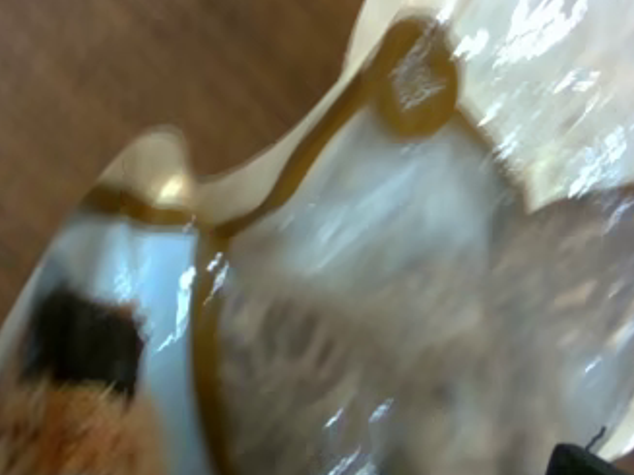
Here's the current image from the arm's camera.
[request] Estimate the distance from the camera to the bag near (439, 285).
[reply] 13.9 cm
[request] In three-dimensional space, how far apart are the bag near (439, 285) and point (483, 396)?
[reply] 2.9 cm
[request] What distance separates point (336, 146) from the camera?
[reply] 12.8 cm
